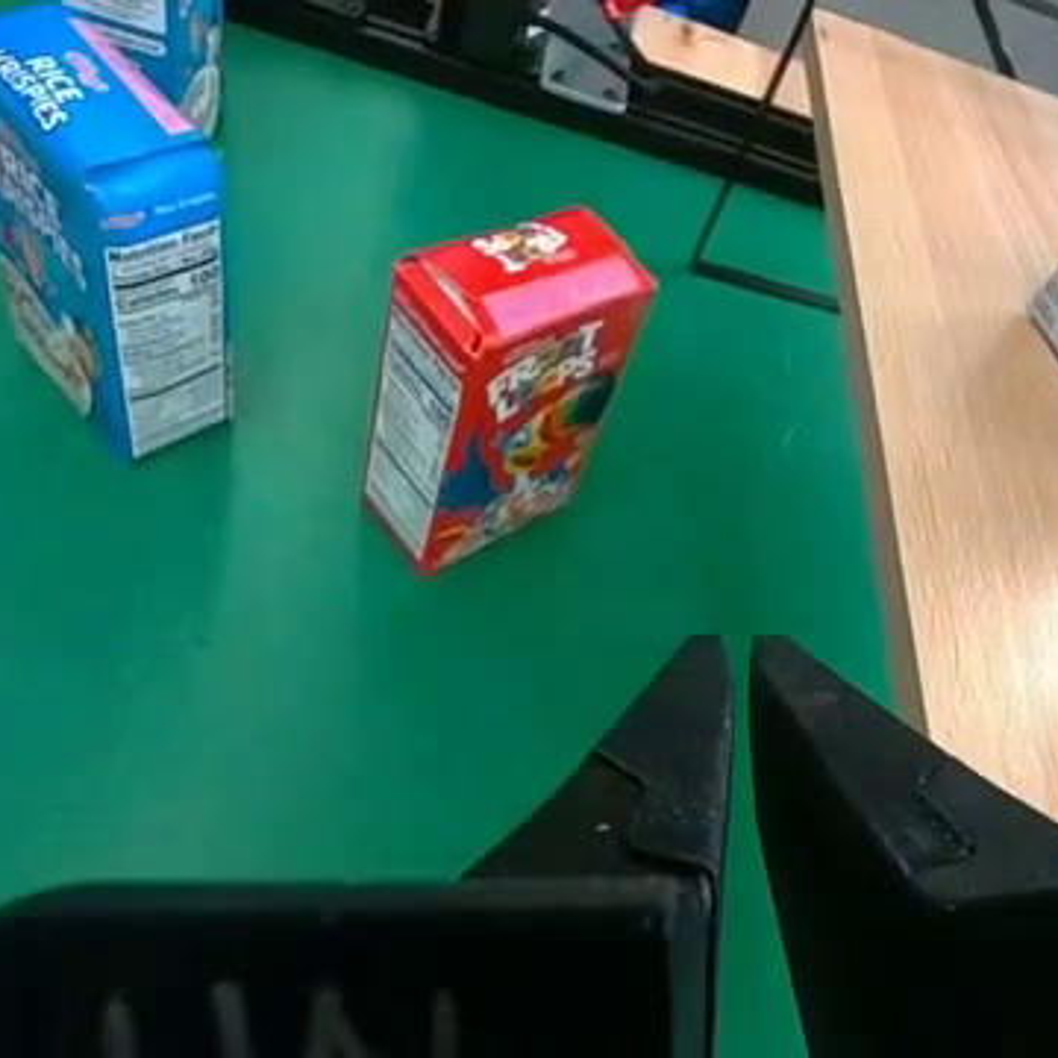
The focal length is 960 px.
Input: How far does the red box seen at <518, 307> extend at its longest?
Output: Approximately 12.7 cm.
